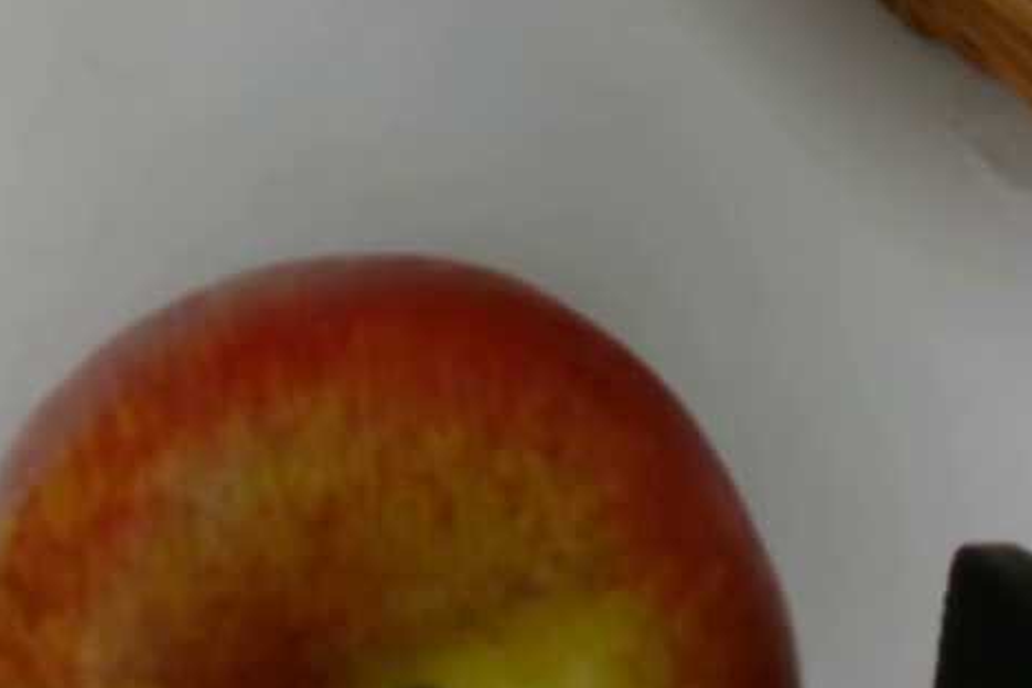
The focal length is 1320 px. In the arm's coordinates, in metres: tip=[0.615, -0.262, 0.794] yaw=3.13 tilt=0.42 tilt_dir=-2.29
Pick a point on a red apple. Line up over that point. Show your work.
Red apple: pixel (345, 484)
Going straight down, the gripper lands at: (432, 624)
Offset right in the picture: about -0.011 m
Offset up in the picture: about 0.016 m
Picture right, in the arm's axes = (cos(yaw), sin(yaw)) = (cos(3.13), sin(3.13)) = (-1.000, 0.012)
Picture up, in the arm's axes = (-sin(yaw), cos(yaw)) = (-0.012, -1.000)
Move = offset right * picture right + offset up * picture up = -0.011 * (-1.000, 0.012) + 0.016 * (-0.012, -1.000) = (0.011, -0.016) m
Target = tip + move = (0.615, -0.262) + (0.011, -0.016) = (0.626, -0.278) m
Distance to move = sqrt(0.011^2 + (-0.016)^2) = 0.019 m
Already lined up (within 0.02 m)? 0.019 < 0.02, so yes
